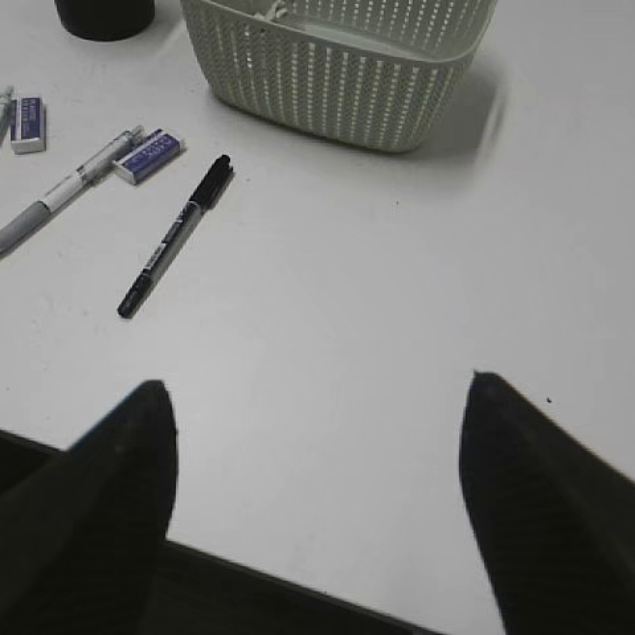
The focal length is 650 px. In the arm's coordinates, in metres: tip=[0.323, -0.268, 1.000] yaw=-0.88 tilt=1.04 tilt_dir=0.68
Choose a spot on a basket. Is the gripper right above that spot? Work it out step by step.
Basket: at (363, 72)
Where the gripper would land: (309, 617)
Error right in the image: about 0.032 m
Error up in the image: about 0.290 m
Image right, in the arm's axes = (cos(yaw), sin(yaw)) = (cos(-0.88), sin(-0.88)) = (0.637, -0.771)
Image up, in the arm's axes = (-sin(yaw), cos(yaw)) = (0.771, 0.637)
Move = error right * image right + error up * image up = 0.032 * (0.637, -0.771) + 0.290 * (0.771, 0.637) = (0.244, 0.160) m
Target = tip + move = (0.323, -0.268) + (0.244, 0.160) = (0.567, -0.108) m
Length of the move = sqrt(0.244^2 + 0.160^2) = 0.292 m
Lined up (within 0.02 m)? 0.292 >= 0.02, so no
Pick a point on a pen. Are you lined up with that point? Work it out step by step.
Pen: at (204, 197)
Where the gripper would land: (309, 617)
Error right in the image: about -0.068 m
Error up in the image: about 0.243 m
Image right, in the arm's axes = (cos(yaw), sin(yaw)) = (cos(-0.88), sin(-0.88)) = (0.637, -0.771)
Image up, in the arm's axes = (-sin(yaw), cos(yaw)) = (0.771, 0.637)
Move = error right * image right + error up * image up = -0.068 * (0.637, -0.771) + 0.243 * (0.771, 0.637) = (0.144, 0.207) m
Target = tip + move = (0.323, -0.268) + (0.144, 0.207) = (0.467, -0.061) m
Length of the move = sqrt(0.144^2 + 0.207^2) = 0.252 m
Lined up (within 0.02 m)? 0.252 >= 0.02, so no
